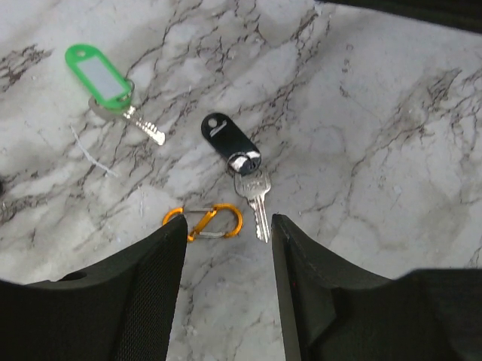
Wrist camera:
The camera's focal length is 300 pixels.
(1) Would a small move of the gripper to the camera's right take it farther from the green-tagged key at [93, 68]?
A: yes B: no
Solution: A
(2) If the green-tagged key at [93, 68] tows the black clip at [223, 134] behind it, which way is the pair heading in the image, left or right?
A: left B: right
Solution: A
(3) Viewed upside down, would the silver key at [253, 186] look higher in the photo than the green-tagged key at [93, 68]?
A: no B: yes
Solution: B
